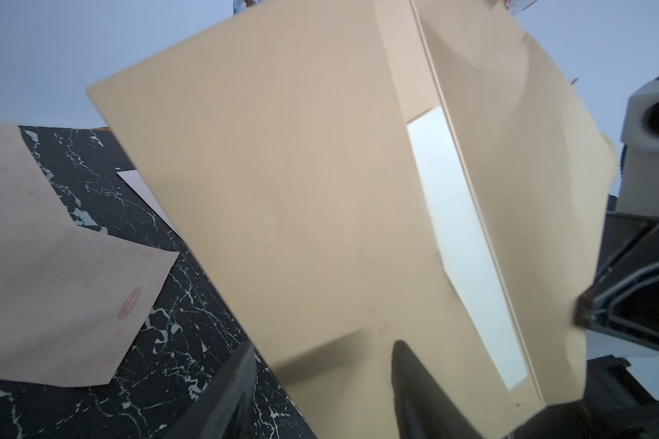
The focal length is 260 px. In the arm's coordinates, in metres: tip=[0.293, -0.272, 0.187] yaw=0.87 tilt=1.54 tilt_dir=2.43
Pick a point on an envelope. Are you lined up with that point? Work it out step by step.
Envelope: pixel (277, 125)
Where the gripper would land, going straight down: (324, 356)
Error right in the picture ≈ -0.047 m
Error up in the picture ≈ 0.022 m
Picture right, in the arm's axes = (cos(yaw), sin(yaw)) = (cos(0.87), sin(0.87)) = (0.645, 0.764)
Picture up, in the arm's axes = (-sin(yaw), cos(yaw)) = (-0.764, 0.645)
Move = error right * picture right + error up * picture up = -0.047 * (0.645, 0.764) + 0.022 * (-0.764, 0.645) = (-0.047, -0.022) m
Goal = tip + move = (0.293, -0.272) + (-0.047, -0.022) = (0.246, -0.294) m
Length of the move = sqrt((-0.047)^2 + (-0.022)^2) = 0.052 m
Lined up (within 0.02 m)? 0.052 >= 0.02, so no
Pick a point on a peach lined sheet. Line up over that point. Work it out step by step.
Peach lined sheet: pixel (64, 286)
Where the gripper would land, going straight down: (324, 356)
Error right in the picture ≈ -0.168 m
Error up in the picture ≈ 0.107 m
Picture right, in the arm's axes = (cos(yaw), sin(yaw)) = (cos(0.87), sin(0.87)) = (0.645, 0.764)
Picture up, in the arm's axes = (-sin(yaw), cos(yaw)) = (-0.764, 0.645)
Move = error right * picture right + error up * picture up = -0.168 * (0.645, 0.764) + 0.107 * (-0.764, 0.645) = (-0.190, -0.059) m
Goal = tip + move = (0.293, -0.272) + (-0.190, -0.059) = (0.103, -0.331) m
Length of the move = sqrt((-0.190)^2 + (-0.059)^2) = 0.199 m
Lined up to begin with (within 0.02 m)? 0.199 >= 0.02, so no
